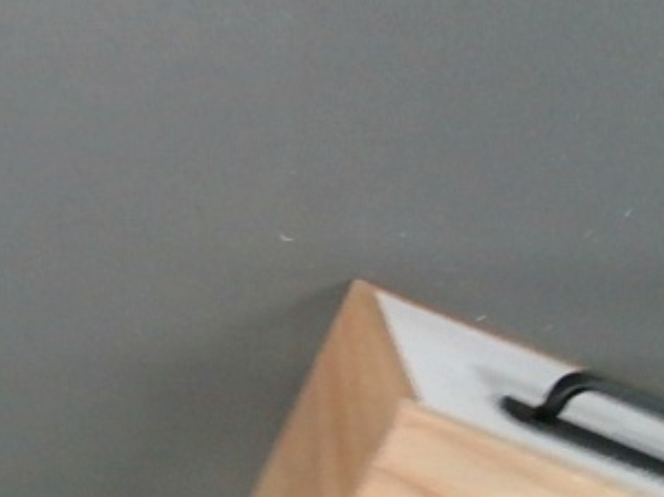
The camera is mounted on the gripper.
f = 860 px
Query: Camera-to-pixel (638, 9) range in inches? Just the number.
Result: 22.4
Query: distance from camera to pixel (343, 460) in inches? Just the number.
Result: 17.4
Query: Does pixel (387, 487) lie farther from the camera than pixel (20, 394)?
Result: Nope
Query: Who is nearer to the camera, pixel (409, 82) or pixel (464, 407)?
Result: pixel (464, 407)
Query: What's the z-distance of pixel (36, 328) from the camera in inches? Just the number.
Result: 23.2
